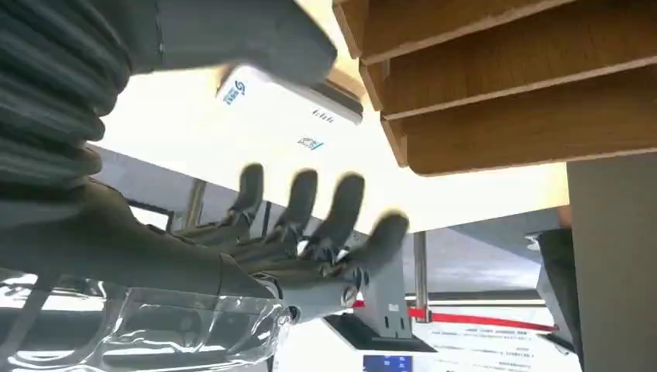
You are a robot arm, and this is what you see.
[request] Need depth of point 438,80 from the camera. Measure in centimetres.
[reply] 14.1
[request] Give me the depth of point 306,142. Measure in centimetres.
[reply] 35.0
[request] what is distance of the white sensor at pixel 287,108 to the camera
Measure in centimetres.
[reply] 29.8
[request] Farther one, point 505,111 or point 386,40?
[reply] point 505,111
